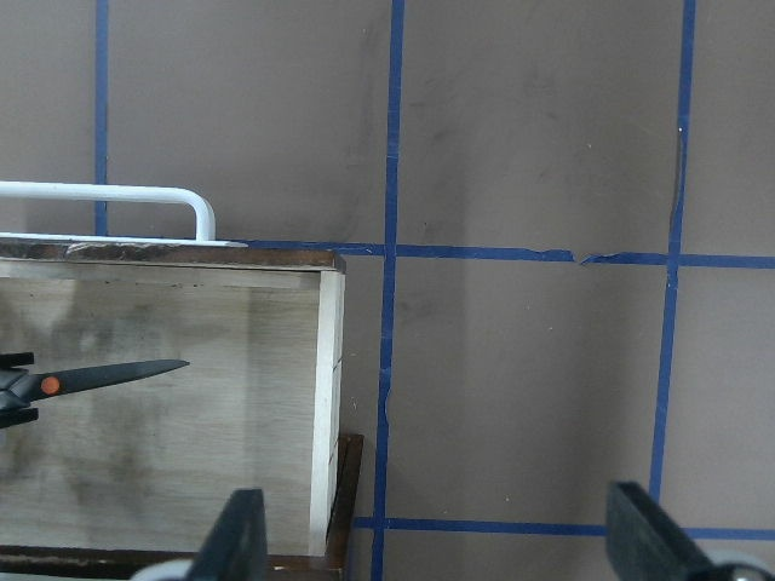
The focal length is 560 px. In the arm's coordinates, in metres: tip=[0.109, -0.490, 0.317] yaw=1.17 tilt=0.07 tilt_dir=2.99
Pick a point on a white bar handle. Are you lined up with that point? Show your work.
White bar handle: at (33, 190)
Going straight down, the gripper lands at: (412, 349)
Gap right in the picture ≈ -0.214 m
Gap up in the picture ≈ 0.115 m
Picture right, in the arm's axes = (cos(yaw), sin(yaw)) = (cos(1.17), sin(1.17)) = (0.390, 0.921)
Picture up, in the arm's axes = (-sin(yaw), cos(yaw)) = (-0.921, 0.390)
Move = gap right × picture right + gap up × picture up = -0.214 × (0.390, 0.921) + 0.115 × (-0.921, 0.390) = (-0.189, -0.152) m
Target = tip + move = (0.109, -0.490) + (-0.189, -0.152) = (-0.080, -0.642) m
Distance to move = √((-0.189)² + (-0.152)²) = 0.243 m
Lined up (within 0.02 m)? 0.243 ≥ 0.02, so no
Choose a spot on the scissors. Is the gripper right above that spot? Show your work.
Scissors: at (22, 387)
Going straight down, the gripper lands at: (412, 349)
Gap right in the picture ≈ -0.229 m
Gap up in the picture ≈ 0.002 m
Picture right, in the arm's axes = (cos(yaw), sin(yaw)) = (cos(1.17), sin(1.17)) = (0.390, 0.921)
Picture up, in the arm's axes = (-sin(yaw), cos(yaw)) = (-0.921, 0.390)
Move = gap right × picture right + gap up × picture up = -0.229 × (0.390, 0.921) + 0.002 × (-0.921, 0.390) = (-0.091, -0.210) m
Target = tip + move = (0.109, -0.490) + (-0.091, -0.210) = (0.018, -0.700) m
Distance to move = √((-0.091)² + (-0.210)²) = 0.229 m
Lined up (within 0.02 m)? 0.229 ≥ 0.02, so no
